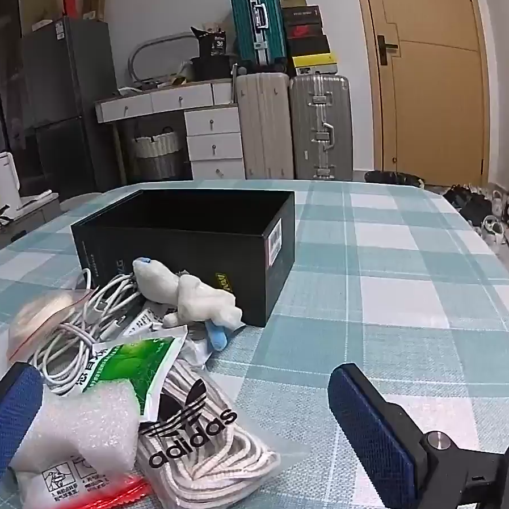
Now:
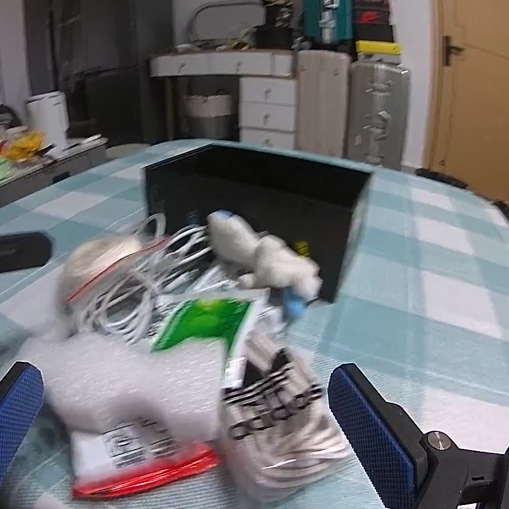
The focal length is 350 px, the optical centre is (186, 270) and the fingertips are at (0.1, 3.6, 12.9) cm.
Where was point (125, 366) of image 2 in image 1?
[49, 412]
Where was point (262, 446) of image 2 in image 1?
[181, 471]
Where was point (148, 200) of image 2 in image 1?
[79, 256]
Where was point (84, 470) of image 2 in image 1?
[29, 505]
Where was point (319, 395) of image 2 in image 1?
[233, 419]
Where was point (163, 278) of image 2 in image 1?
[96, 327]
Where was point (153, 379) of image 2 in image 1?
[69, 422]
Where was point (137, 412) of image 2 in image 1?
[66, 451]
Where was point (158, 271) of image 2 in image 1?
[89, 322]
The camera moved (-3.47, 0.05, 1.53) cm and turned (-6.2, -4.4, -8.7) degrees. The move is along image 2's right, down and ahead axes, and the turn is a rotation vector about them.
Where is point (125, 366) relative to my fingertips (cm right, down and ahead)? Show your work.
Match in image 1: (49, 412)
Lens distortion: too large to triangulate
Depth ≈ 13.4 cm
Right of the camera ≈ -2.4 cm
Down from the camera ≈ 3.9 cm
From the fingertips = (right, down, depth) - fingertips = (-2.4, 3.9, 13.4) - (0.1, 3.6, 12.9) = (-2.5, 0.3, 0.5) cm
Between the fingers? maybe
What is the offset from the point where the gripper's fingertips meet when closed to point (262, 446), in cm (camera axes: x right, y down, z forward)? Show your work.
Match in image 1: (181, 471)
Lens distortion: too large to triangulate
Depth ≈ 12.4 cm
Right of the camera ≈ 3.0 cm
Down from the camera ≈ 7.0 cm
From the fingertips = (right, down, depth) - fingertips = (3.0, 7.0, 12.4) - (0.1, 3.6, 12.9) = (2.9, 3.4, -0.5) cm
Between the fingers? no
